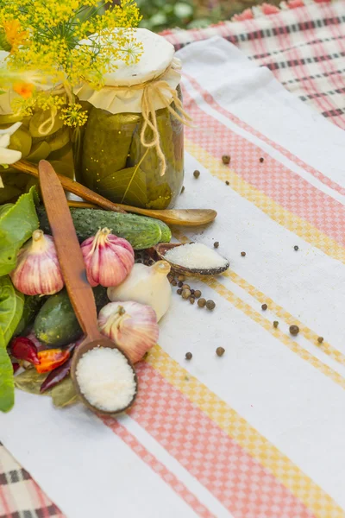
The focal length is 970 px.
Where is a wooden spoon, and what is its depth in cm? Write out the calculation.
Pixel: (73, 274)
Opposite edges: (42, 160), (109, 413)
Size in pixels = sqrt((109 - 42)^2 + (413 - 160)^2) = 262 px
Physical size: about 19.6 cm
Distance from the camera = focal length * physical size / size in pixels = 970 * 19.6 / 262 = 72.6 cm
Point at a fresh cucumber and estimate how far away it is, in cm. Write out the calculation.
Pixel: (115, 223)
Opposite edges: (37, 212), (166, 233)
Size in pixels = sqrt((166 - 37)^2 + (233 - 212)^2) = 131 px
Physical size: about 10.3 cm
Distance from the camera = focal length * physical size / size in pixels = 970 * 10.3 / 131 = 76.3 cm
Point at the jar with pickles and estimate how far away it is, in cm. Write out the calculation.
Pixel: (136, 130)
Opposite edges: (128, 203), (148, 32)
Size in pixels = sqrt((148 - 128)^2 + (203 - 32)^2) = 172 px
Physical size: about 13.8 cm
Distance from the camera = focal length * physical size / size in pixels = 970 * 13.8 / 172 = 77.8 cm
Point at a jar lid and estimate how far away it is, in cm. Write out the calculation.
Pixel: (146, 62)
Opposite edges: (104, 85), (168, 41)
Size in pixels = sqrt((168 - 104)^2 + (85 - 41)^2) = 78 px
Physical size: about 6.0 cm
Distance from the camera = focal length * physical size / size in pixels = 970 * 6.0 / 78 = 74.6 cm
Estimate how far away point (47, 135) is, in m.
0.776
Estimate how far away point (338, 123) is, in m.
0.981
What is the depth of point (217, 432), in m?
0.682
